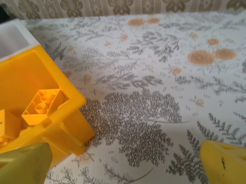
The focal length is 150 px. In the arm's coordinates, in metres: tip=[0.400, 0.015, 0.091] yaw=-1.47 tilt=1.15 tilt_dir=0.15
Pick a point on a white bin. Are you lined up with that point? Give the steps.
White bin: pixel (13, 38)
Going straight down, the gripper lands at: (135, 176)
Offset right in the image ~ -0.194 m
Offset up in the image ~ 0.209 m
Image right, in the arm's axes = (cos(yaw), sin(yaw)) = (cos(-1.47), sin(-1.47)) = (0.101, -0.995)
Image up, in the arm's axes = (-sin(yaw), cos(yaw)) = (0.995, 0.101)
Move = offset right * image right + offset up * image up = -0.194 * (0.101, -0.995) + 0.209 * (0.995, 0.101) = (0.188, 0.214) m
Goal = tip + move = (0.400, 0.015) + (0.188, 0.214) = (0.588, 0.229) m
Distance to move = sqrt(0.188**2 + 0.214**2) = 0.285 m
Lined up (within 0.02 m)? 0.285 >= 0.02, so no
